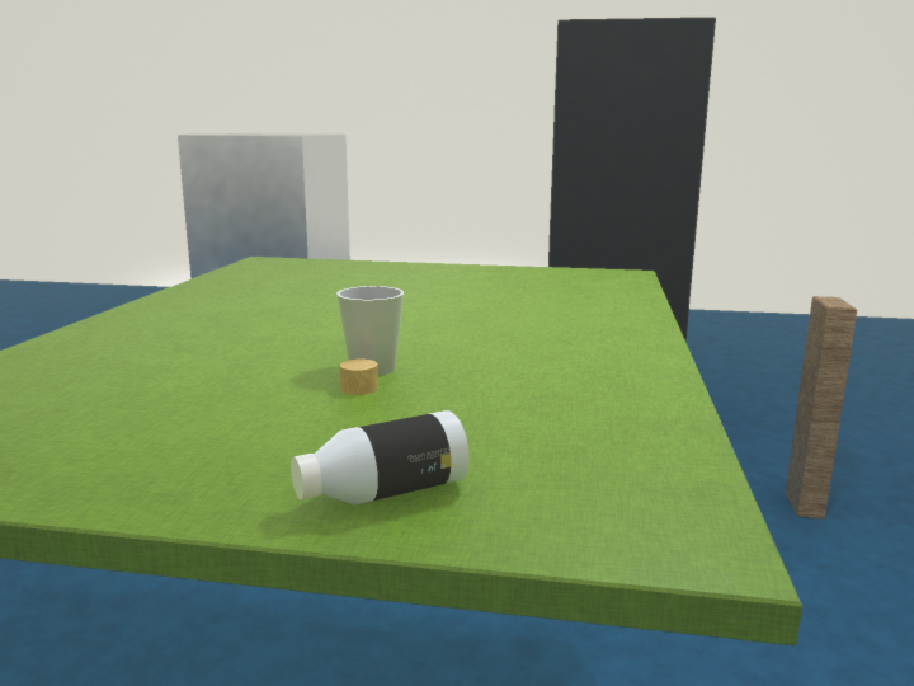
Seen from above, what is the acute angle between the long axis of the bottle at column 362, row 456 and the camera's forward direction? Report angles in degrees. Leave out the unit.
62
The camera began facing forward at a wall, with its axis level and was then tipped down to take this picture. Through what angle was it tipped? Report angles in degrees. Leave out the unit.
16
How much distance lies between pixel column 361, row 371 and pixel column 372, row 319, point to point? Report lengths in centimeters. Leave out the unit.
6.6
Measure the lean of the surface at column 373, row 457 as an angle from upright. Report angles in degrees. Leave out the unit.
32
